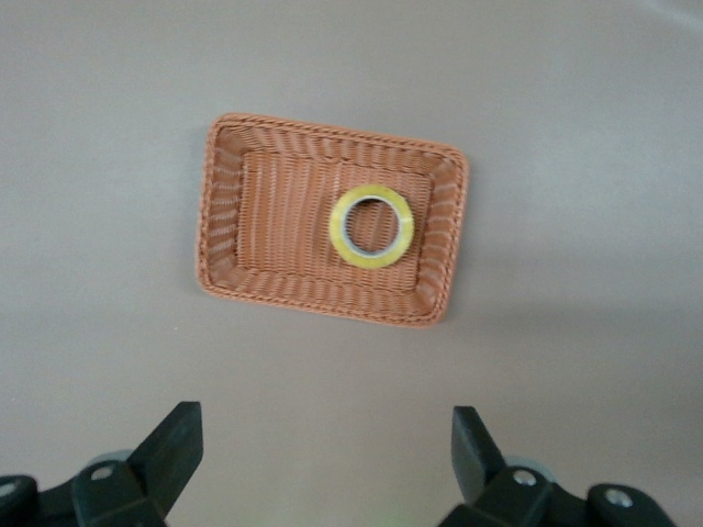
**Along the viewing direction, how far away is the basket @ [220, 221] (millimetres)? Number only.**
591

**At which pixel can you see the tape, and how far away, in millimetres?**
[372, 257], 580 millimetres

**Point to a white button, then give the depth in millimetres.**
White button not visible.

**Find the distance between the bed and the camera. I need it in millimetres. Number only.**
Not visible.

